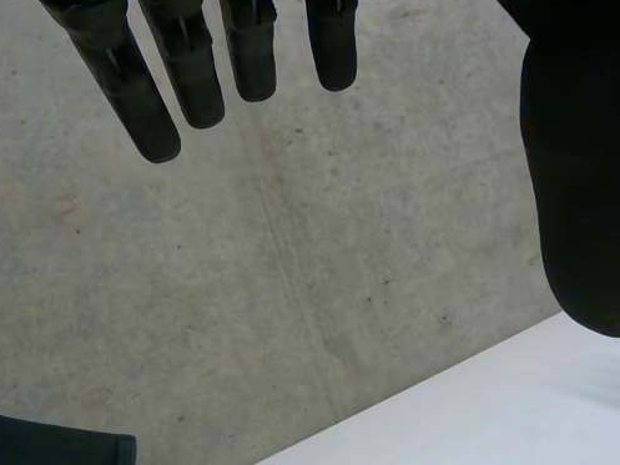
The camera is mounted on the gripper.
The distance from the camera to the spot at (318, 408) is 71 cm.
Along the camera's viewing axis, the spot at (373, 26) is 78 cm out.
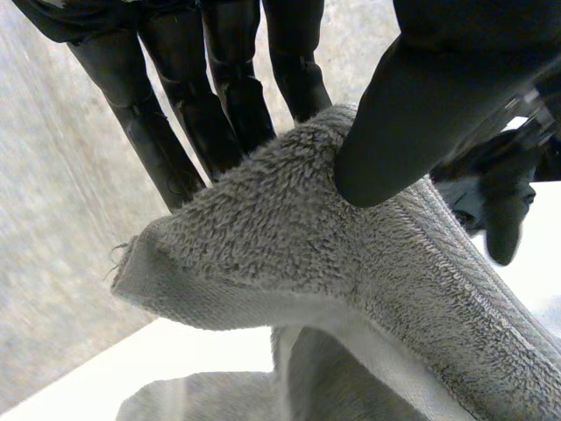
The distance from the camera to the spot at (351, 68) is 99 cm.
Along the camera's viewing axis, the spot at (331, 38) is 94 cm out.
